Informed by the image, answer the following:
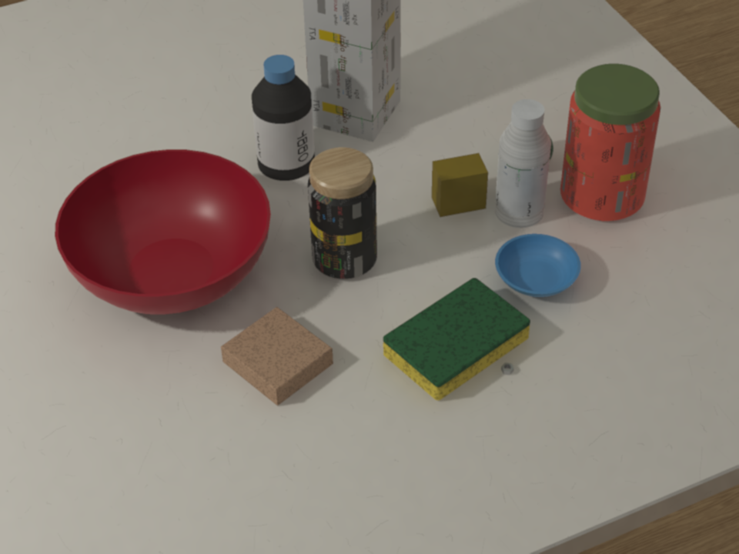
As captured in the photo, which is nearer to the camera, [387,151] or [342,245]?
[342,245]

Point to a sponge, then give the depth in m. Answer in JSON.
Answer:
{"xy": [456, 338], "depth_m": 1.208}

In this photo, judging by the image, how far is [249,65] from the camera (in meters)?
1.530

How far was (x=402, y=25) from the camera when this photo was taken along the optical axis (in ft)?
5.184

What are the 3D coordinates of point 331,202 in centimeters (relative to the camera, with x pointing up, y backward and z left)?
(6.6, -122.2, 3.4)

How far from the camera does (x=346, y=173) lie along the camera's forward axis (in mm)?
1222

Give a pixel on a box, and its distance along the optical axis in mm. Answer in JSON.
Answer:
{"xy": [277, 355], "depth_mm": 1200}

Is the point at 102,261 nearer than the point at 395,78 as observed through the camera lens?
Yes

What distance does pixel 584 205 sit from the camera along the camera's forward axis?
1.332 meters

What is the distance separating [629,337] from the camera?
4.066 ft

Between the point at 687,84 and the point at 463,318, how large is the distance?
0.452 meters

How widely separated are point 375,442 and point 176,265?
28.1cm

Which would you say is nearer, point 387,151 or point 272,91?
point 272,91

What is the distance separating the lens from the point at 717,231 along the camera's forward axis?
1334 mm

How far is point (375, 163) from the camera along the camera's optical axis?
4.630ft

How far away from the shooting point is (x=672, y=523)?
2.096m

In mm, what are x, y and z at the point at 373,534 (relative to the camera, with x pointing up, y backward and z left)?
(-205, -1096, -3)

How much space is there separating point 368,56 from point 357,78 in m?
0.033

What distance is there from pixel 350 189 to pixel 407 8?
462 mm
